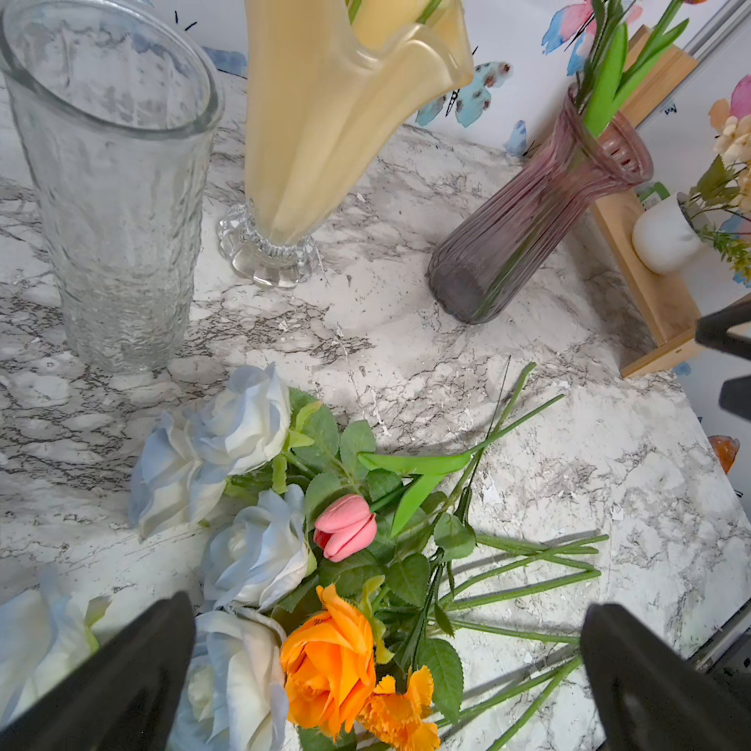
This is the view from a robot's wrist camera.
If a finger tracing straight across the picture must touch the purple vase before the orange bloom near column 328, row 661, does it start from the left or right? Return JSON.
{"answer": "right"}
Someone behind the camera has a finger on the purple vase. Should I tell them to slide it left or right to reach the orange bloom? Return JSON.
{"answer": "left"}
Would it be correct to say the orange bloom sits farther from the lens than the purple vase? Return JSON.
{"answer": "no"}
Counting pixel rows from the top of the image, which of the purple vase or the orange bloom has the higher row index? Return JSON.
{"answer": "the orange bloom"}
